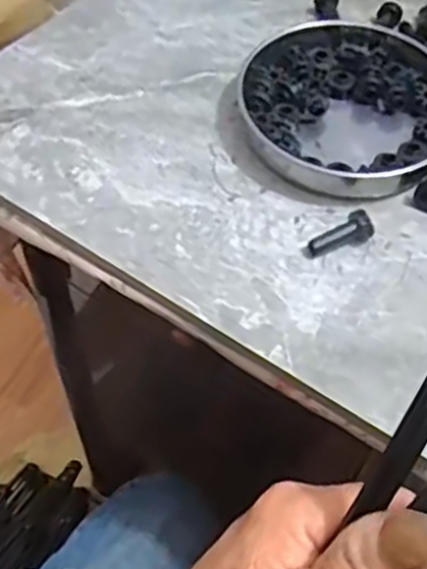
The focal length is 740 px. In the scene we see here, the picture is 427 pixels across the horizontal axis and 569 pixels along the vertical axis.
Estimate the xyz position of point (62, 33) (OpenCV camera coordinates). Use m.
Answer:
(-0.106, -0.178, 0.547)

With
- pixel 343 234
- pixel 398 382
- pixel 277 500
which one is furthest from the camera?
pixel 343 234

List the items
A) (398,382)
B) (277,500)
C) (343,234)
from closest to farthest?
(277,500) → (398,382) → (343,234)

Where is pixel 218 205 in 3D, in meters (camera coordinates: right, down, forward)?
(0.003, -0.048, 0.453)

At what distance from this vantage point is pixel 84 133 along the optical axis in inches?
19.05

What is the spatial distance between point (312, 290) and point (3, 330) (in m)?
0.989

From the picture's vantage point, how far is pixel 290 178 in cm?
46.4

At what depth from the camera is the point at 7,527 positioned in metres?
0.917

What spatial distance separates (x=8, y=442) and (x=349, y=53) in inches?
35.20

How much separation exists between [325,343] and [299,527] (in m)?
0.170

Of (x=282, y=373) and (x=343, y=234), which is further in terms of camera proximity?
(x=343, y=234)

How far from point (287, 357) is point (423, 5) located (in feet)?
1.130

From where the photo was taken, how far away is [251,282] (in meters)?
0.420

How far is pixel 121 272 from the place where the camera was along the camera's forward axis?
1.396 feet

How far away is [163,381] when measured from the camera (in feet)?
3.389

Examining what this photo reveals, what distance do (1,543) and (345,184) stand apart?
68.1 cm

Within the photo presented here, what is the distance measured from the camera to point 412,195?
45.9cm

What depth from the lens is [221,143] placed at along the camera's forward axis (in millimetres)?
485

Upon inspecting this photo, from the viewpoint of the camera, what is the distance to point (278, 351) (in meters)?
0.393

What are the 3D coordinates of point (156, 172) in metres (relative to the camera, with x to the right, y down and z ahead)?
(-0.035, -0.069, 0.467)

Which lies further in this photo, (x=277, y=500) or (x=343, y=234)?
(x=343, y=234)

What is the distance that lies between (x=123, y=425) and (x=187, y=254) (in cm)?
64.6

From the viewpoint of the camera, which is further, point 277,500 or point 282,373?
point 282,373
